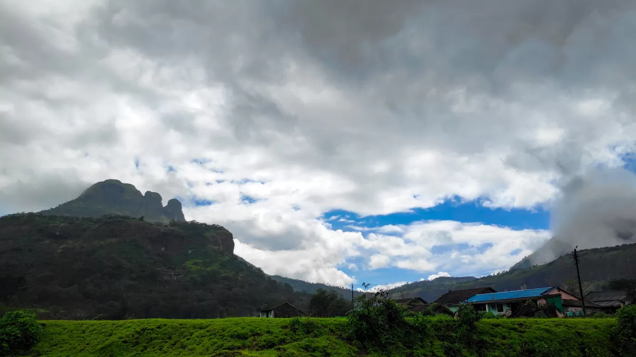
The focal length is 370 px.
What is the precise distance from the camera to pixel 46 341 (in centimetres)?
2336

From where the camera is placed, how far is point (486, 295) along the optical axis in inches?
2296

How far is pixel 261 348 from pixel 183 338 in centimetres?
538

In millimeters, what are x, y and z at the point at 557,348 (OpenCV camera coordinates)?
(13324, 9486, 20703)

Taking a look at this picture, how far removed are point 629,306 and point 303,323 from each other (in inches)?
785

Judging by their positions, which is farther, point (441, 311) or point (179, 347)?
point (441, 311)

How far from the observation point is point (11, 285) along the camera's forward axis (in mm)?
75938

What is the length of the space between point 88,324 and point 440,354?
2334 centimetres

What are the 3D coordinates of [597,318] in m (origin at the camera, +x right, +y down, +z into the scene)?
(20.08, 10.08, 26.73)

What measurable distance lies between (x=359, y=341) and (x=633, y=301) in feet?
187

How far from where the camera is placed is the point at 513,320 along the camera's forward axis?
986 inches

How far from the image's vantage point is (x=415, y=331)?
22.0 meters

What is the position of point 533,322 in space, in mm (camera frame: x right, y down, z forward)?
(14195, 9525, 24531)

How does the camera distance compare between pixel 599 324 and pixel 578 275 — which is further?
pixel 578 275

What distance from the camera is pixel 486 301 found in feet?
170

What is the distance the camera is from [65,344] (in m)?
22.9

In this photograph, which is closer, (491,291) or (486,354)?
(486,354)

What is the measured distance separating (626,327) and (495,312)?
3092 centimetres

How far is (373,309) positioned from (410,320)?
3077mm

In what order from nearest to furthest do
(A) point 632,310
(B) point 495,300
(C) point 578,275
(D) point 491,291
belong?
(A) point 632,310, (C) point 578,275, (B) point 495,300, (D) point 491,291

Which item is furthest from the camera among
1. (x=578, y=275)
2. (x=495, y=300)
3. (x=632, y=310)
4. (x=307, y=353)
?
(x=495, y=300)

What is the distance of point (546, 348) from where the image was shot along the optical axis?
65.6ft

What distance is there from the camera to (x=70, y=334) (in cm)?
2438
